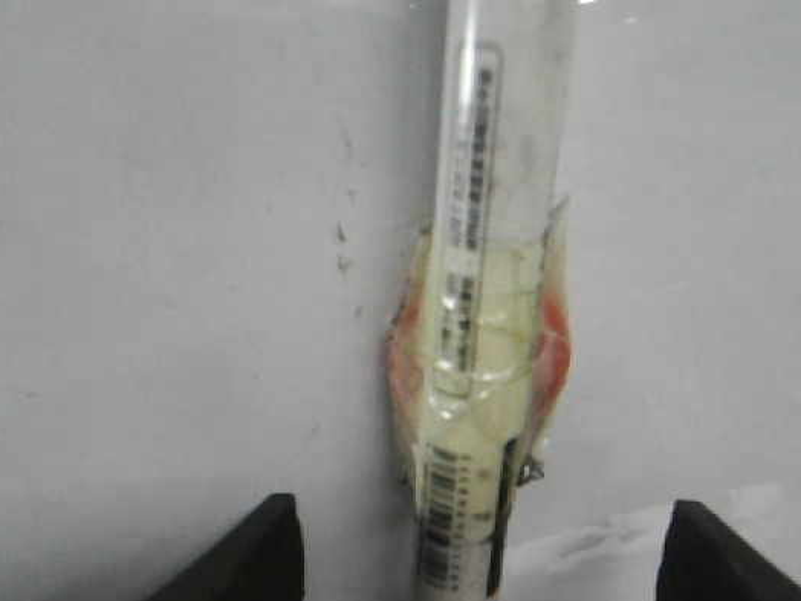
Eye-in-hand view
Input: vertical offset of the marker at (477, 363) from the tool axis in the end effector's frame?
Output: 0.032m up.
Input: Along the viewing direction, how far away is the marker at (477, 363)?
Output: 0.102m.
